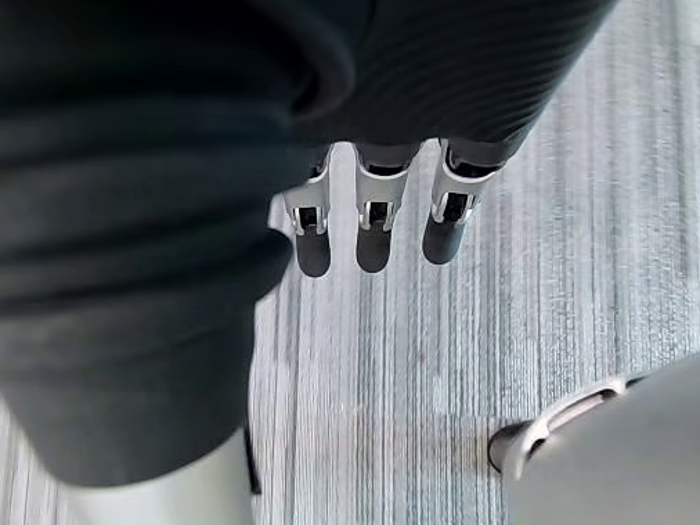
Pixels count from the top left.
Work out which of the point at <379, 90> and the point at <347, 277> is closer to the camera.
point at <379, 90>
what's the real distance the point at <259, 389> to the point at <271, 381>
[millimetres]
27
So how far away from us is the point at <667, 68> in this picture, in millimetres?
521
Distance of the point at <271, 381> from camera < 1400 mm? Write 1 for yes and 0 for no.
1
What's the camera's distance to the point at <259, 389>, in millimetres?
643
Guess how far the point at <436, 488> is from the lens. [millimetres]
533
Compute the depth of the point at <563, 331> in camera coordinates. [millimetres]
515
